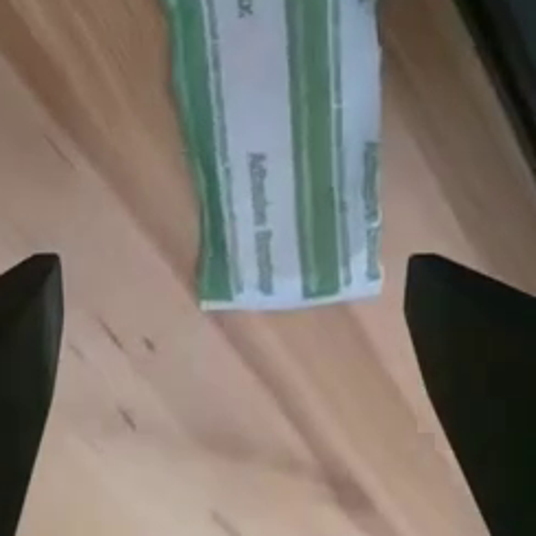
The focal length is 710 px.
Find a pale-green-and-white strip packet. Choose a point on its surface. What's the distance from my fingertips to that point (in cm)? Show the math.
Where the fingertips would meet: pixel (243, 291), depth ≈ 11.0 cm
Pale-green-and-white strip packet: pixel (271, 150), depth ≈ 12.0 cm
Forward = object depth − fingertip depth = 12.0 − 11.0 = 1.0 cm
Right of the fingertips ≈ 0.6 cm
Down from the fingertips ≈ -2.2 cm
Distance = √(forward² + right² + down²) = √(1.0² + 0.6² + (-2.2)²) = 2.5 cm
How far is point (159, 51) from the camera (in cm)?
11.3
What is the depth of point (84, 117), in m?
0.12
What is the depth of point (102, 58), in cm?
11.3
